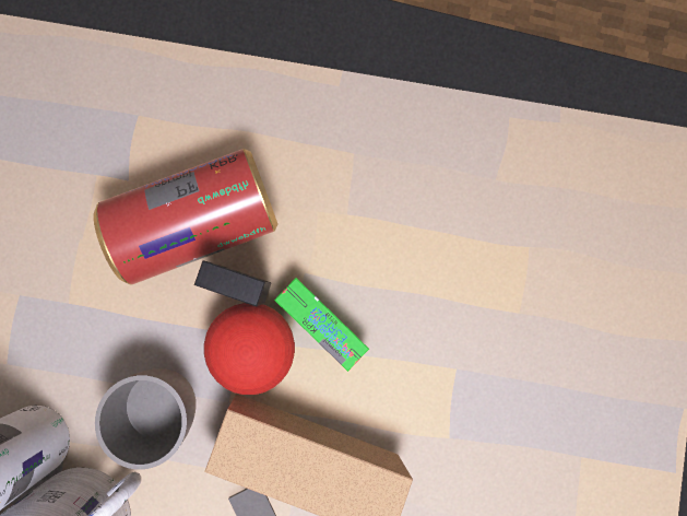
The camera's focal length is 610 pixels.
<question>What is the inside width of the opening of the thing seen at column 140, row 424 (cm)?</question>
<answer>5.6</answer>
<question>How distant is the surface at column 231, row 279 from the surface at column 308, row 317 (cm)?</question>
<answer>8.5</answer>
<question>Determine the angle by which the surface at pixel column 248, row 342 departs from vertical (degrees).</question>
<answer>78</answer>
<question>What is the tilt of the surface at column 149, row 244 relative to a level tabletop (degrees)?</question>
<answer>25</answer>
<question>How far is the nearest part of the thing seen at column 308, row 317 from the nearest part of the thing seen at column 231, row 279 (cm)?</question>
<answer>0.7</answer>
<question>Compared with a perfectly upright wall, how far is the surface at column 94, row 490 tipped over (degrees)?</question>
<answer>1</answer>
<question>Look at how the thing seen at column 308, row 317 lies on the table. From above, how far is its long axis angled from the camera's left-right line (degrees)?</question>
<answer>44</answer>
